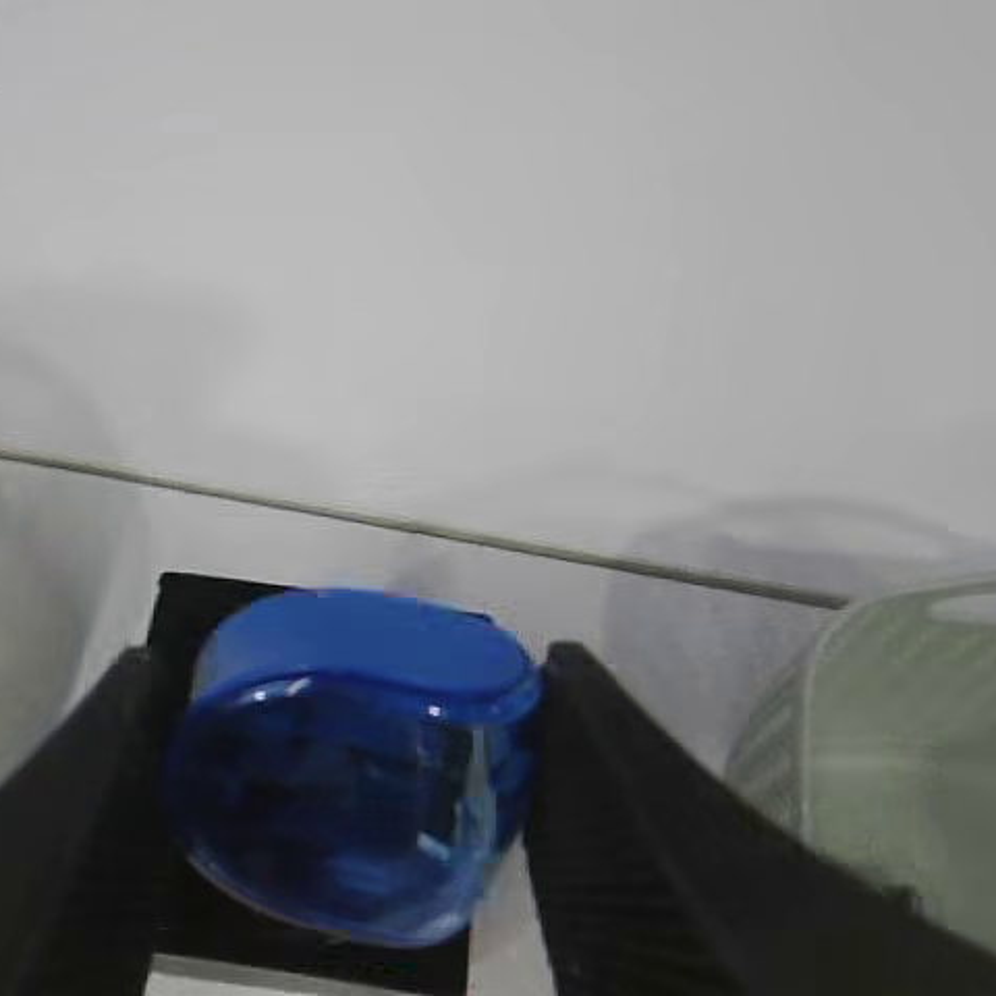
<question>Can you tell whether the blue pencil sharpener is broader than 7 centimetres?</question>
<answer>no</answer>
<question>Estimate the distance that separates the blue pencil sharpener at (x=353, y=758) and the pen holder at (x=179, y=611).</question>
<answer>11.6 centimetres</answer>
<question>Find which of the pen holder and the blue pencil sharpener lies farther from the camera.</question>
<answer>the pen holder</answer>
